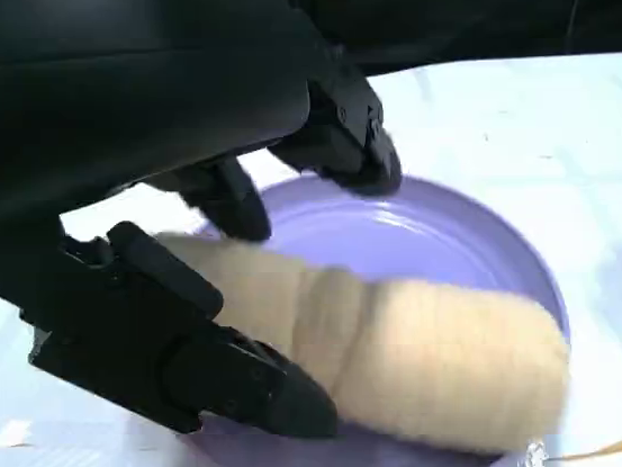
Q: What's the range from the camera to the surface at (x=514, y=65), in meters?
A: From where the picture was taken, the surface at (x=514, y=65) is about 0.432 meters away.
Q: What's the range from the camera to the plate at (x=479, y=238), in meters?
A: From where the picture was taken, the plate at (x=479, y=238) is about 0.253 meters away.
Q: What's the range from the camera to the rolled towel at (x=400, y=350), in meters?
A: From where the picture was taken, the rolled towel at (x=400, y=350) is about 0.145 meters away.
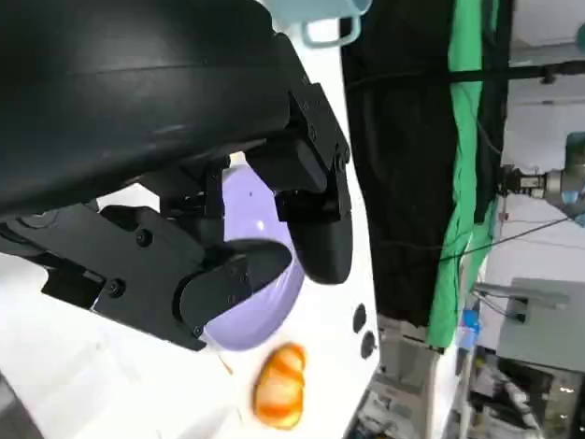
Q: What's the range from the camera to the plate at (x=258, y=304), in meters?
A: From where the picture was taken, the plate at (x=258, y=304) is about 0.423 meters away.
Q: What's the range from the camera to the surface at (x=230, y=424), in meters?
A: From where the picture was taken, the surface at (x=230, y=424) is about 0.405 meters away.
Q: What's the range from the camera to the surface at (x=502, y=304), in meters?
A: From where the picture was taken, the surface at (x=502, y=304) is about 1.576 meters away.
